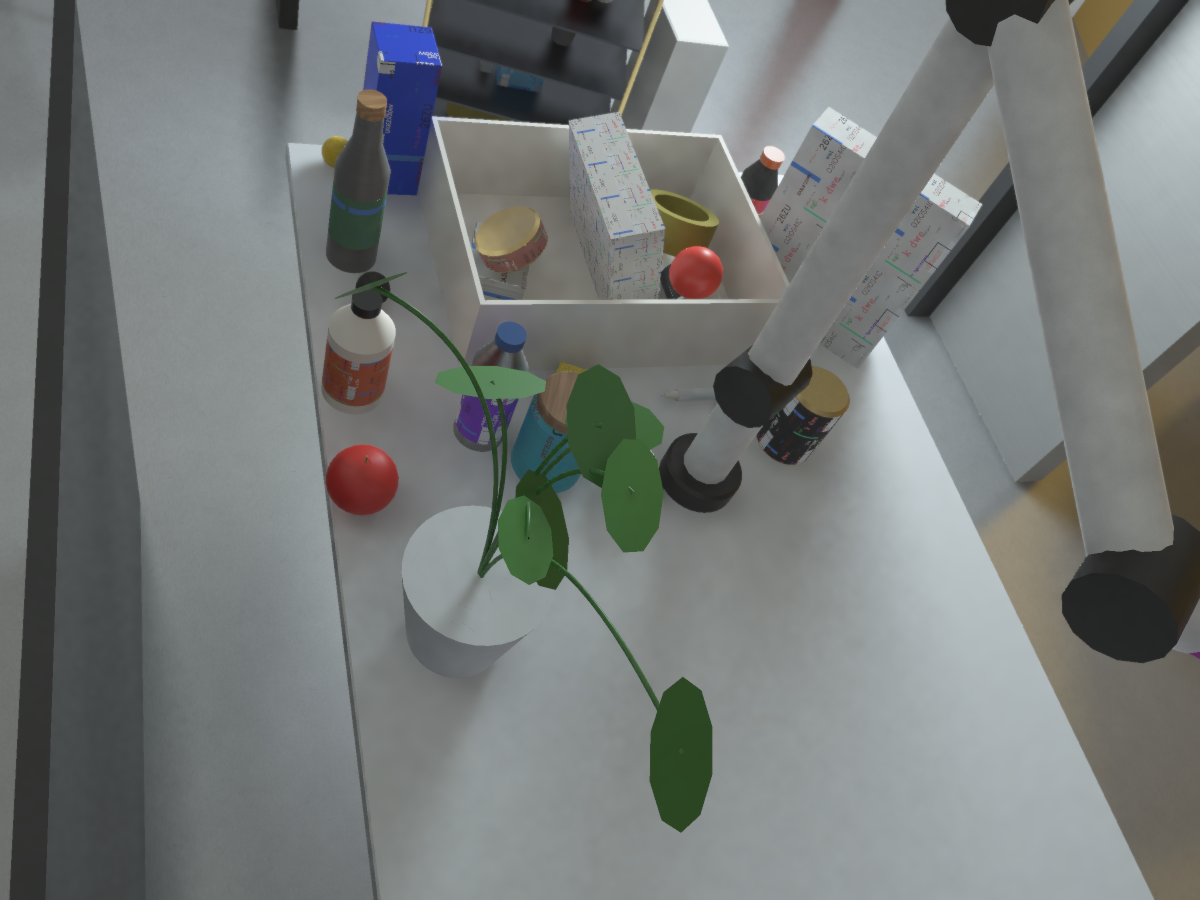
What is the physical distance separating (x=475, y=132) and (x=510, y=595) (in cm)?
64.5

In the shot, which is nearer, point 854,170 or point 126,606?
point 854,170

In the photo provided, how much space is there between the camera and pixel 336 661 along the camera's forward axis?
1887 mm

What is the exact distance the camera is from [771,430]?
123.3 centimetres

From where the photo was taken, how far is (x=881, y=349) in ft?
4.696

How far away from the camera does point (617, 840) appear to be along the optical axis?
943mm

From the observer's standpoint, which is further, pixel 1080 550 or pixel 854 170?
pixel 1080 550

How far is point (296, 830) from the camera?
5.603ft

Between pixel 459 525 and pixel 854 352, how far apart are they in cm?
67.6

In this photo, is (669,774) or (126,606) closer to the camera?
(669,774)

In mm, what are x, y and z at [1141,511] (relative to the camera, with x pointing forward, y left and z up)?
(656, -346, -39)

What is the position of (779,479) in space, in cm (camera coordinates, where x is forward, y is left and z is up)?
(124.4, -21.7, -3.6)

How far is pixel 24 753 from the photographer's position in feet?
2.245

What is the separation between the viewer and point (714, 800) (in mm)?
992

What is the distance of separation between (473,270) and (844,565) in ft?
1.783

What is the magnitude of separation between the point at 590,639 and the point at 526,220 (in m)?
0.505

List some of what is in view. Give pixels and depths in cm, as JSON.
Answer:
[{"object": "bottle", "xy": [358, 354], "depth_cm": 103.7}, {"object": "box", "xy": [614, 210], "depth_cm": 118.2}]

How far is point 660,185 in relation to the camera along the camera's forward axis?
56.78 inches
